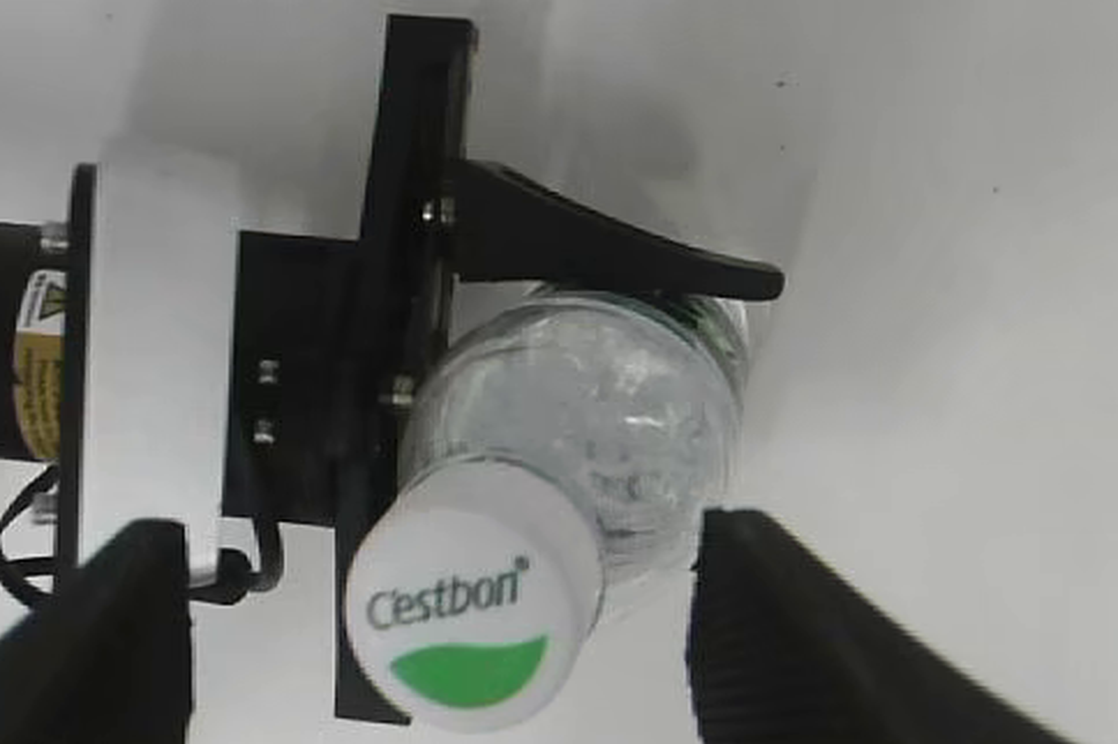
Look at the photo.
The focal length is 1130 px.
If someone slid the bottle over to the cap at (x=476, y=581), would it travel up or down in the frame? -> Down.
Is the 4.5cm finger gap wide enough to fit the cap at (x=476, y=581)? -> Yes.
